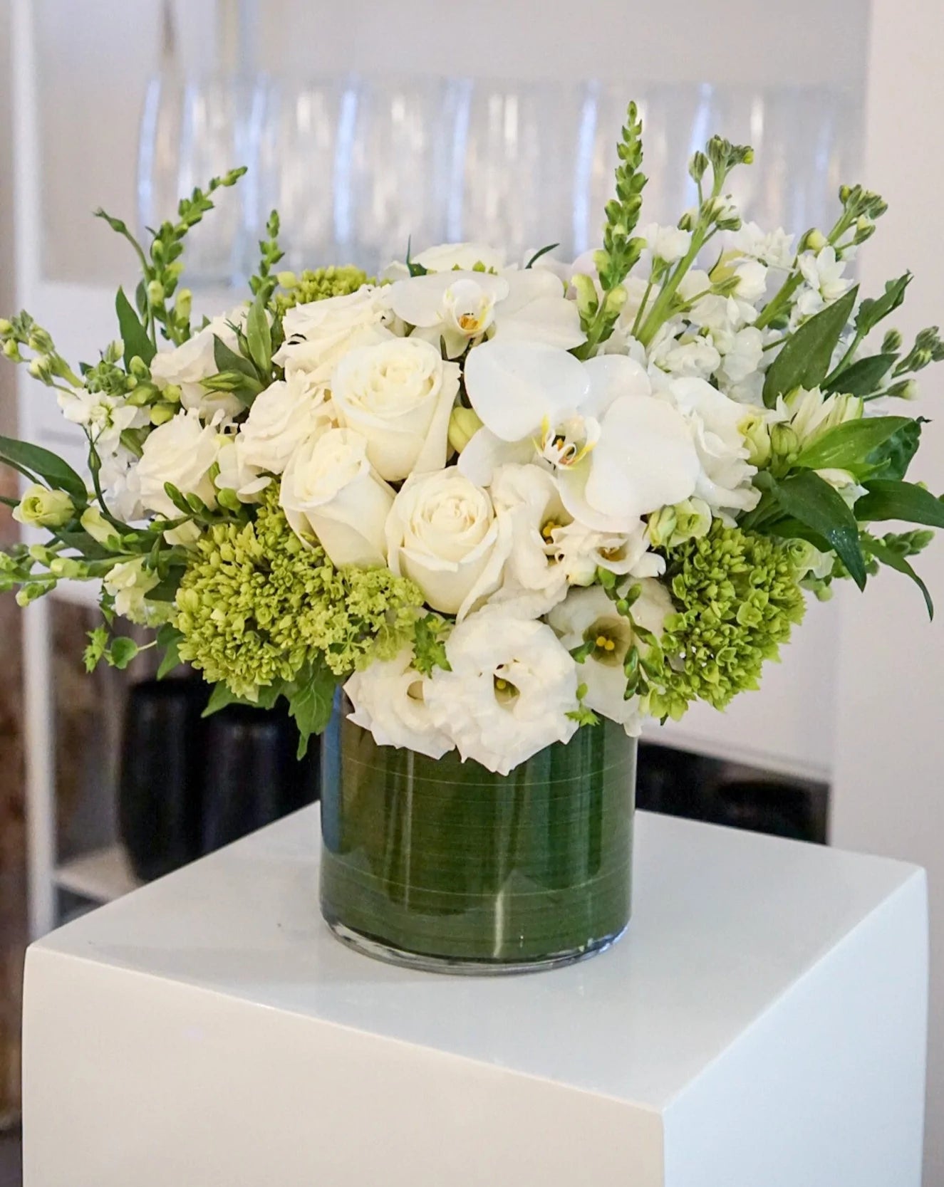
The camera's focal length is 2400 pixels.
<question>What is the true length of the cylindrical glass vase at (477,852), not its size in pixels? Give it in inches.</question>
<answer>It's about 6 inches long.</answer>
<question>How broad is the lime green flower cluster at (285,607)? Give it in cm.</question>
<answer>11 centimeters wide.</answer>
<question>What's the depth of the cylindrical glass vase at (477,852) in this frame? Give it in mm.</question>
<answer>It's roughly 1164 millimeters from the lens.</answer>
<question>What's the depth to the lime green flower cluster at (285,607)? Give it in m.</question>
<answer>About 1.09 meters.</answer>
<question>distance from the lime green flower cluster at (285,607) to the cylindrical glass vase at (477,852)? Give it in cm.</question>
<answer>Roughly 17 centimeters in a straight line.</answer>
